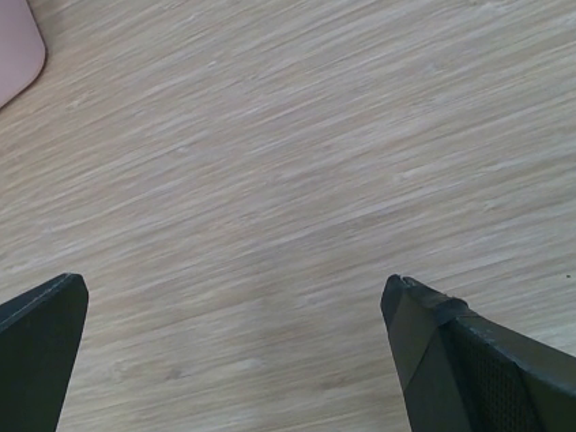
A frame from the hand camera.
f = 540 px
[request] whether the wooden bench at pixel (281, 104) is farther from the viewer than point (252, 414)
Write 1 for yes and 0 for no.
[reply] 1
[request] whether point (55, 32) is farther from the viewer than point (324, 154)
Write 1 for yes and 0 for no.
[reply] 1
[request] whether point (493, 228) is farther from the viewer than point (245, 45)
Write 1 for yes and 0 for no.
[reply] 0
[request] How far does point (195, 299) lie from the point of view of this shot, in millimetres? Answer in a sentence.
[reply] It's 277 mm away.
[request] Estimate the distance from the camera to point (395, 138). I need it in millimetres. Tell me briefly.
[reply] 269 mm, roughly.
